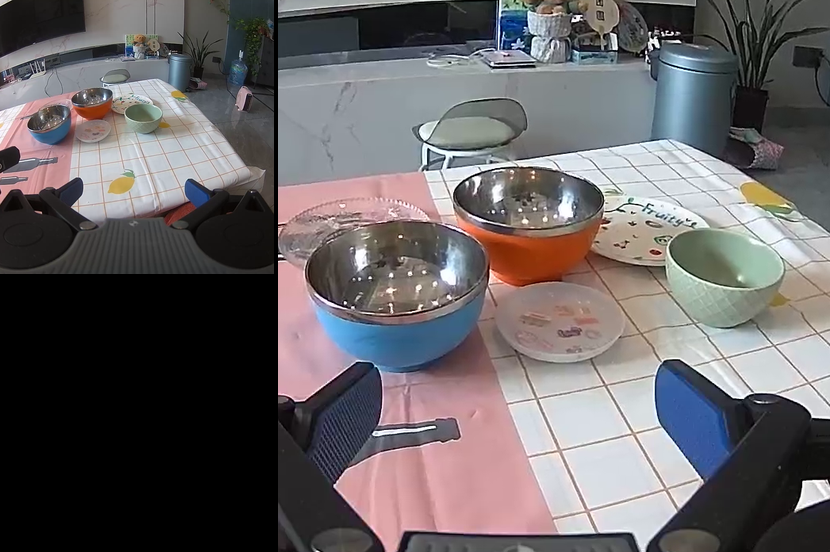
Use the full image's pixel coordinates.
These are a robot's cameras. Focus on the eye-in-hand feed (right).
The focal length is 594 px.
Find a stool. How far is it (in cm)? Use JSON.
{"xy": [467, 133], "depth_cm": 144.8}
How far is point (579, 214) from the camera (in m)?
0.509
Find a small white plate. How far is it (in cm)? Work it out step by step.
Position in the image: (561, 321)
Endpoints: (495, 323), (624, 323)
Size in pixels = 624 − 495 = 129 px
Real size ≈ 9.8 cm
Depth = focal length × real size ÷ size in pixels = 594 × 9.8 ÷ 129 = 45.1 cm
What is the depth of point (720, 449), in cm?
10.2
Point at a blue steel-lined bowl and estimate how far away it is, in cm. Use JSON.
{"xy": [398, 292], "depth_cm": 41.3}
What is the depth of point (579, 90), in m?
1.759
